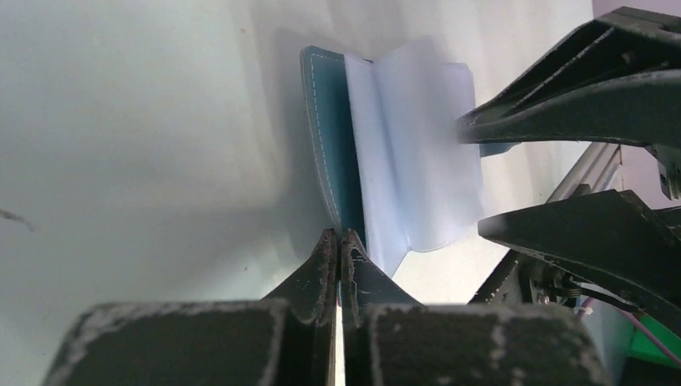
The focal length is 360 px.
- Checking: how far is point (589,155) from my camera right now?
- 451 mm
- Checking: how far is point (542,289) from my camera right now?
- 325 mm
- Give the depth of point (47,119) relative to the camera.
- 100 mm
